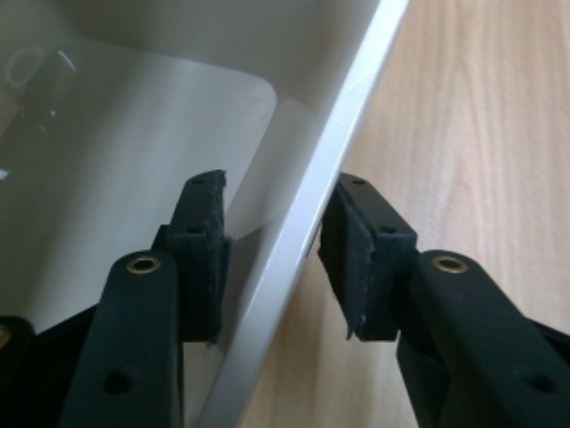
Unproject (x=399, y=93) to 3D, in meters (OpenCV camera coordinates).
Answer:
(0.047, -0.050, 0.164)

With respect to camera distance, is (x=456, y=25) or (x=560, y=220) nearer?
(x=560, y=220)

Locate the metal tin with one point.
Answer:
[93,204]

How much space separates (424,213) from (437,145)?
0.029m

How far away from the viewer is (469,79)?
0.164m

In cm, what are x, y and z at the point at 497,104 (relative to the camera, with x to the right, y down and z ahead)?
(8.3, -4.3, 15.9)

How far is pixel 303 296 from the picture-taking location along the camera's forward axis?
0.453 ft

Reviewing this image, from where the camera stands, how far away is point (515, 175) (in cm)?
14.9

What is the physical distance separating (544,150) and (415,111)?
48 millimetres

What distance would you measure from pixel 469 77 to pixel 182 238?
14.3cm

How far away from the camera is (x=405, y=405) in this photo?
0.409 ft

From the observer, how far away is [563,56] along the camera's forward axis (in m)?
0.165

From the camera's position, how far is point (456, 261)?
3.08 inches

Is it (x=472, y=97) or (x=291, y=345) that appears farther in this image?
(x=472, y=97)

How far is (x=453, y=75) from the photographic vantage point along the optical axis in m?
0.165

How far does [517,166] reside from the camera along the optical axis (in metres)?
0.150

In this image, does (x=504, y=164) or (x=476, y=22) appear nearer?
(x=504, y=164)
